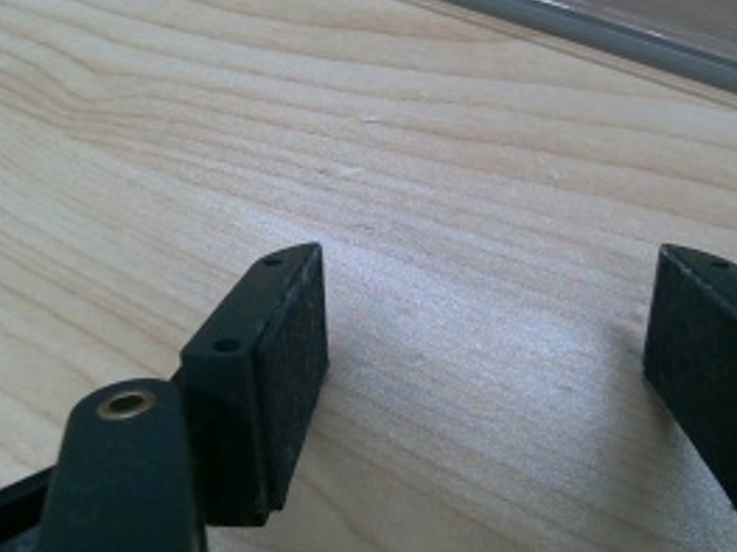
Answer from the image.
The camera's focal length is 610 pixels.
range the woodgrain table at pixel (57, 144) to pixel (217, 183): 0.04 m
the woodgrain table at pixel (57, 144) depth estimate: 0.14 m
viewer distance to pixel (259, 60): 0.15 m
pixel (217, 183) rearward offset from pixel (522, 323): 0.02 m
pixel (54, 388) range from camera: 0.11 m
